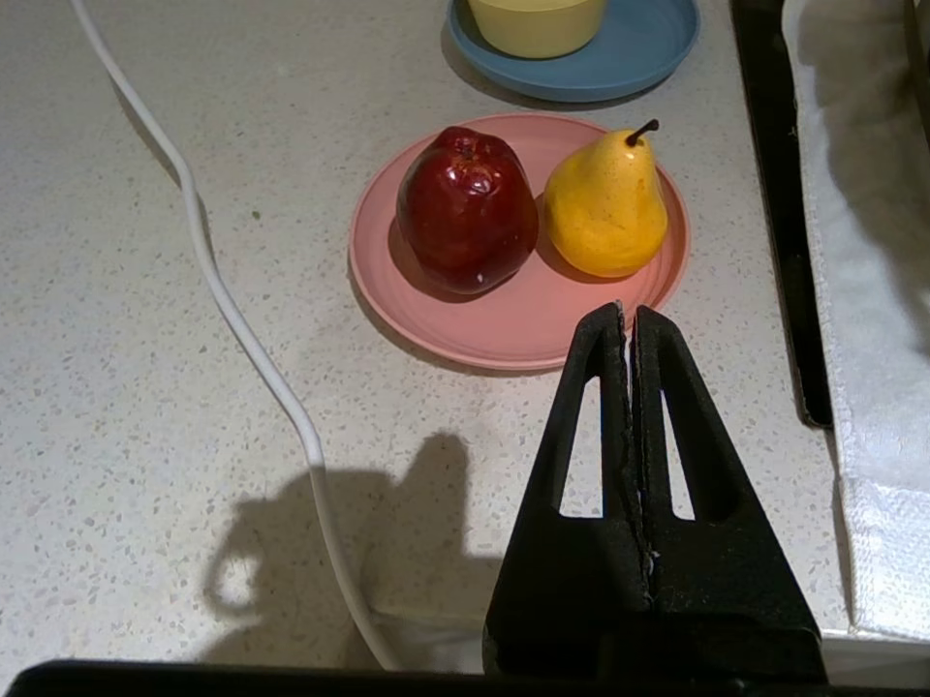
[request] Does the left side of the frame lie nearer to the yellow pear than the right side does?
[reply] No.
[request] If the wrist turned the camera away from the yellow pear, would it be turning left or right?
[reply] Left.
